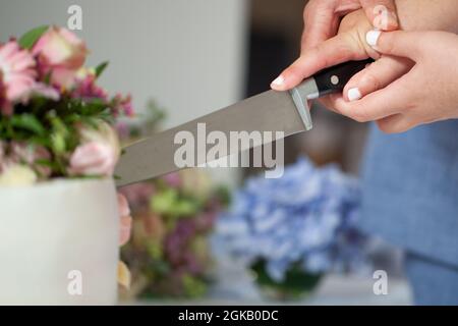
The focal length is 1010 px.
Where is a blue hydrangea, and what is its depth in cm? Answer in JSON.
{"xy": [295, 221], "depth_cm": 152.6}
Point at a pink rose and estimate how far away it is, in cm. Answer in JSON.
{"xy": [60, 55], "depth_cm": 78.8}
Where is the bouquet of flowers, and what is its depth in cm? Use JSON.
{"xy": [169, 226], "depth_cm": 151.6}
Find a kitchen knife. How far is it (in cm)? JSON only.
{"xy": [235, 120], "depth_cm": 98.7}
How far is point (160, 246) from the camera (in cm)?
148.9
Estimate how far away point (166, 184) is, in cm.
152.7
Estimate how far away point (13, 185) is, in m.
0.76
